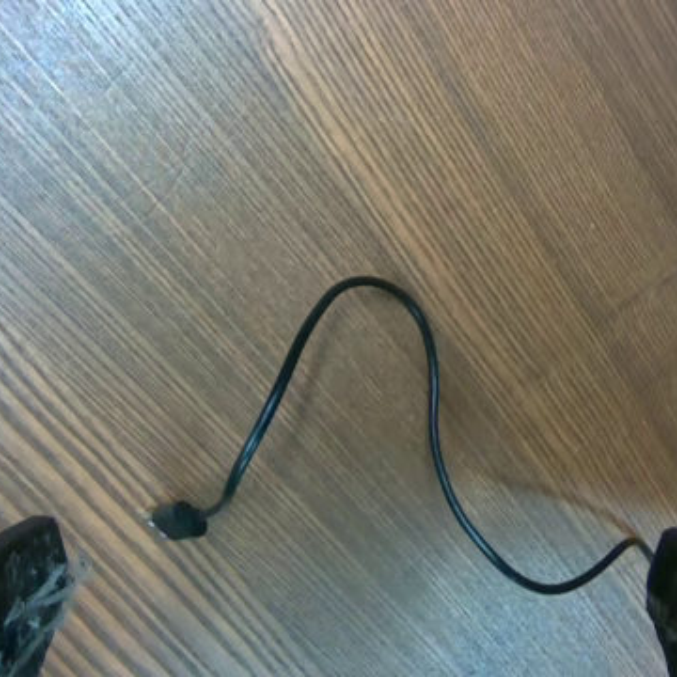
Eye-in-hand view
How far does the small plug sit to either side of the jaws? Use a full sentence.
Taken left-right from the claw, the small plug is located 2.7 in to the left.
Teleop check — nudging the hand 10 in forward, would it still be short of the small plug?
no
